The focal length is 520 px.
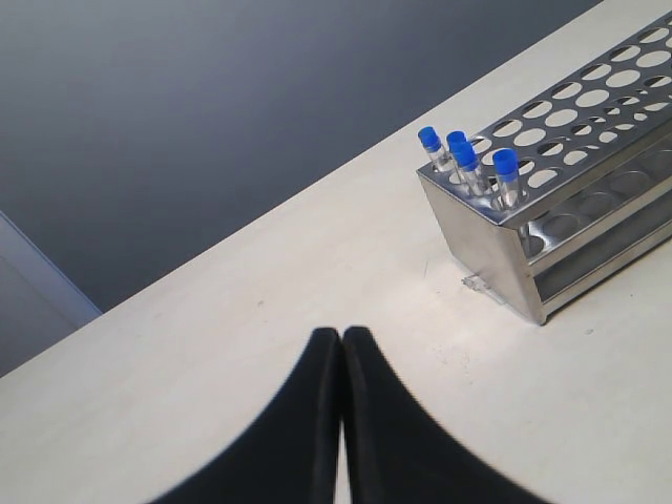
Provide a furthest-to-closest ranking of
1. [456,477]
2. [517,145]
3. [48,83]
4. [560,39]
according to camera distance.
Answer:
[48,83]
[560,39]
[517,145]
[456,477]

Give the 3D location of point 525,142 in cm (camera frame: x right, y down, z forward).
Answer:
(14.4, -6.5, 39.1)

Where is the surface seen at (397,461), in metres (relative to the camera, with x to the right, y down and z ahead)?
(0.008, 0.030, 0.067)

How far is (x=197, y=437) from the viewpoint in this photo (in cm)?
42.0

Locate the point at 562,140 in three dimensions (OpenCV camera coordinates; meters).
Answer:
(0.157, -0.061, 0.358)

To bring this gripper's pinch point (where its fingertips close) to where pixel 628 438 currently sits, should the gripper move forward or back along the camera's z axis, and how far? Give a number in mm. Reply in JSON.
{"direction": "forward", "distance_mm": 141}

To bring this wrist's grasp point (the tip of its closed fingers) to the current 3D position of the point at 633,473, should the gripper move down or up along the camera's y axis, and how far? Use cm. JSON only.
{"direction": "down", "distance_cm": 8.3}

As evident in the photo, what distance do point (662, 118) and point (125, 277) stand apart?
1006 millimetres

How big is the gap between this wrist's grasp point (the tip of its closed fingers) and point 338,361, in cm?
2.2

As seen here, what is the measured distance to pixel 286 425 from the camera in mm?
76

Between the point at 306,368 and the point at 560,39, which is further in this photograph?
the point at 560,39

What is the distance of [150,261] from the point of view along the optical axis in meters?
1.080

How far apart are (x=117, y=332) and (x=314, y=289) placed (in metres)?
0.284

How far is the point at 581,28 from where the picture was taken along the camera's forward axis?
69.1cm

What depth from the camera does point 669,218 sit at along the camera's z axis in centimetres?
34.4

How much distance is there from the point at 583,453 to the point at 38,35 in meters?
0.998

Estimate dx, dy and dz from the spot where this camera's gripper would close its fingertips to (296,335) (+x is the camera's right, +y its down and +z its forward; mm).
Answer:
(-35, 64, 343)

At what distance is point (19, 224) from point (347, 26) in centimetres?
73.4

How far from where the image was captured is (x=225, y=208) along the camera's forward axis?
41.88 inches

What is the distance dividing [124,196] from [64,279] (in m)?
0.207

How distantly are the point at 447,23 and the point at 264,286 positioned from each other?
71.1cm

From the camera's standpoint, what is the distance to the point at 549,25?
1048mm

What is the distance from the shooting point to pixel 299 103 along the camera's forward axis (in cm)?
101.0

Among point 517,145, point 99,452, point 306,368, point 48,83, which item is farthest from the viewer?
point 48,83

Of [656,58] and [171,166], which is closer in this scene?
[656,58]

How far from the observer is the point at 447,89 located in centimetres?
106.7

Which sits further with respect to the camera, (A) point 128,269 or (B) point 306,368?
(A) point 128,269
